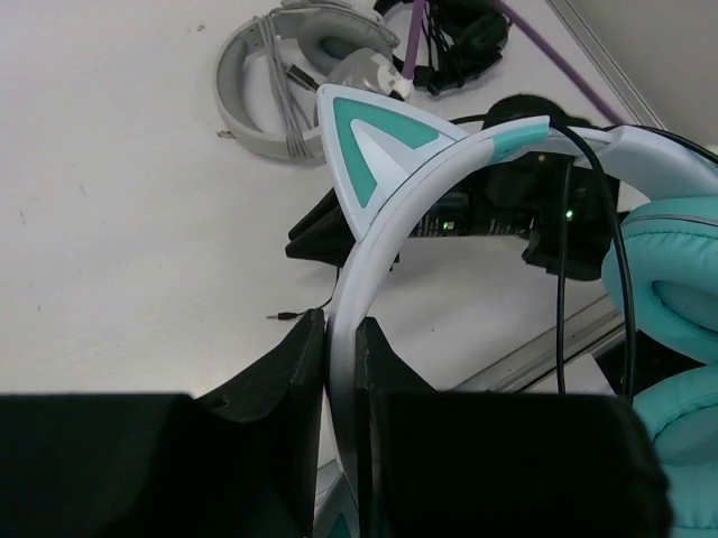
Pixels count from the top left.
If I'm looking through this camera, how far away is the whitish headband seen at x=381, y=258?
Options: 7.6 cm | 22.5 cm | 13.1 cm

13.1 cm

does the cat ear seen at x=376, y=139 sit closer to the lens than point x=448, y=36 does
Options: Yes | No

Yes

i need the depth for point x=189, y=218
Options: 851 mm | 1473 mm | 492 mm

492 mm

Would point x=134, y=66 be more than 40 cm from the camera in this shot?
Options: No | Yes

Yes

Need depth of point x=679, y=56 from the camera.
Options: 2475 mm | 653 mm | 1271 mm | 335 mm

653 mm

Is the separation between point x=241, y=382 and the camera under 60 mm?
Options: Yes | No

No

